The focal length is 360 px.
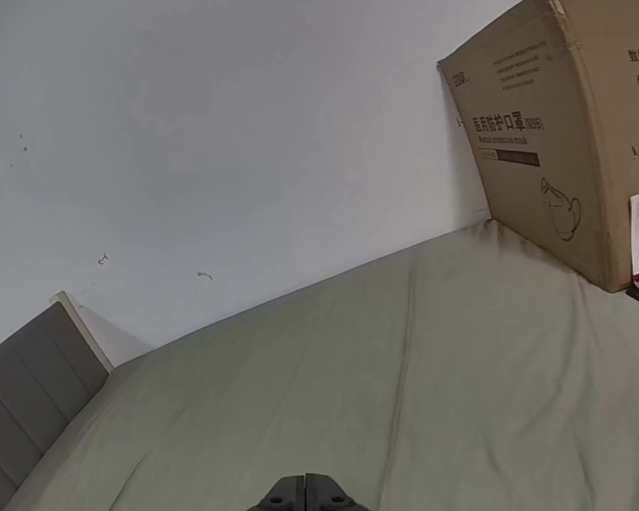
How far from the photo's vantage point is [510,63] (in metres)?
0.585

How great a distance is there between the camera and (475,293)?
26.50 inches

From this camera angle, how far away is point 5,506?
545mm

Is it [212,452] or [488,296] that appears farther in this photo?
[488,296]

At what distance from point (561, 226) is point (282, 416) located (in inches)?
25.39

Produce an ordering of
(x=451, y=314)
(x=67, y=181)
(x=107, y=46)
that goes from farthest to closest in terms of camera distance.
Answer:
(x=67, y=181)
(x=107, y=46)
(x=451, y=314)

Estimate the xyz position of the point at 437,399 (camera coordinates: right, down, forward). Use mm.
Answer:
(163, 189, 445)

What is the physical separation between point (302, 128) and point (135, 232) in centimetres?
64.0

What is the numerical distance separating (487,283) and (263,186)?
0.690 meters

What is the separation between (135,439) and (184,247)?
2.118 ft

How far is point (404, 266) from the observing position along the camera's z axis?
3.129ft

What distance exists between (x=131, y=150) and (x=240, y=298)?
0.614 m

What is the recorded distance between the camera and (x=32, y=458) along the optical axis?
0.720m

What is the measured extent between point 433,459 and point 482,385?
13.5cm

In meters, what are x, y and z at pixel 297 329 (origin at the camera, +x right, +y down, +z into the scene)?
(-0.052, 0.176, 0.846)

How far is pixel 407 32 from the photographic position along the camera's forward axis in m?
0.936

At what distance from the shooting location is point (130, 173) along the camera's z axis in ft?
3.512

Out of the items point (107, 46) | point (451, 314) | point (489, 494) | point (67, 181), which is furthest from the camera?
point (67, 181)

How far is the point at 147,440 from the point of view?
24.78 inches

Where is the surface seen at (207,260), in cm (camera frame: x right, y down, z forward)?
(-36.4, 0.9, 114.4)

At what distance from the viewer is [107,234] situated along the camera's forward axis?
112.7 cm
